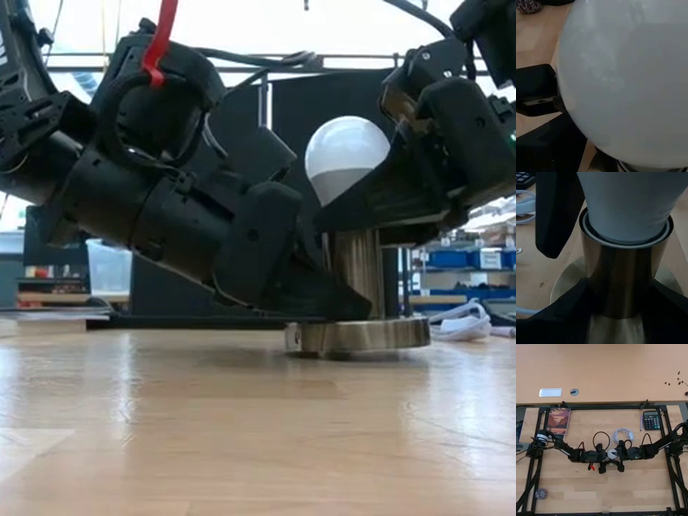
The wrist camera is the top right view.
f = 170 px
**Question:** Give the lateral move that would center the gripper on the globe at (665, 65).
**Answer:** Right by 0.1 inches.

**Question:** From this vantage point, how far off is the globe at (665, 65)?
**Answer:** 2.0 inches.

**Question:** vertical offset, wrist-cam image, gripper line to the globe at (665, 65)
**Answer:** Up by 1.6 inches.

